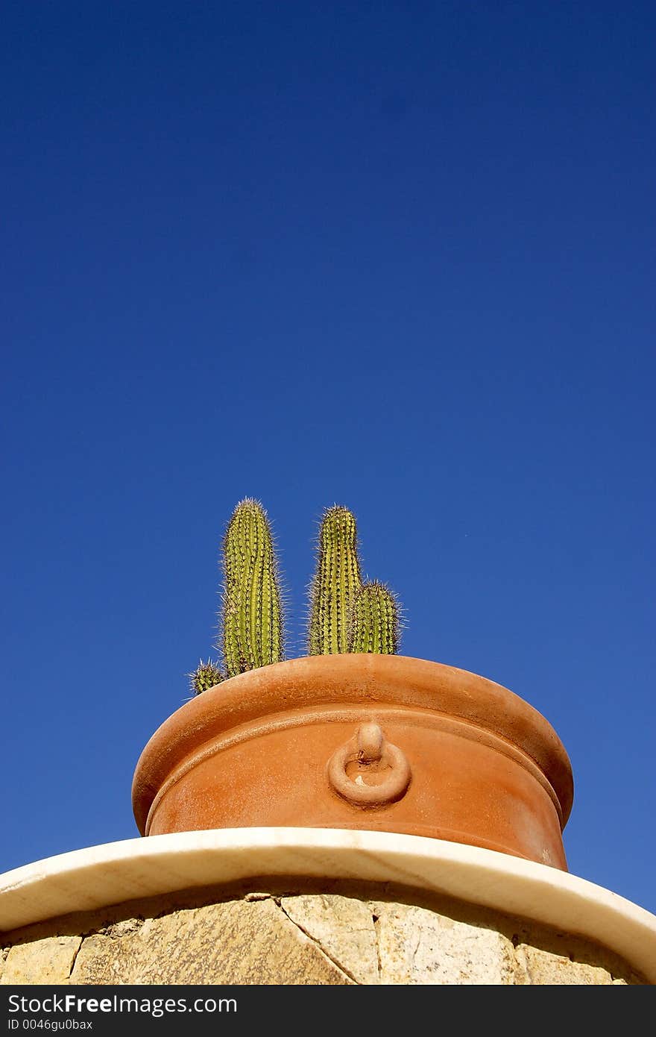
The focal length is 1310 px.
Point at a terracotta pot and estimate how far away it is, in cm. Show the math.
Location: (363, 757)
Opposite edges: (145, 747), (571, 770)
Size in pixels = √((571 - 145)² + (770 - 747)²) = 427 px
Real size ≈ 45.2 cm
Depth = focal length · real size / size in pixels = 1310 · 45.2 / 427 = 138.7 cm
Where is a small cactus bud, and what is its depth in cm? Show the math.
Location: (374, 620)
Opposite edges: (374, 651), (375, 580)
Size in pixels = √((375 - 374)² + (651 - 580)²) = 71 px
Real size ≈ 10.1 cm
Depth = focal length · real size / size in pixels = 1310 · 10.1 / 71 = 186.4 cm
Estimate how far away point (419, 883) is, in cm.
117.4
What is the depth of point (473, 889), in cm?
117.8
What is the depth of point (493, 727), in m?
1.429
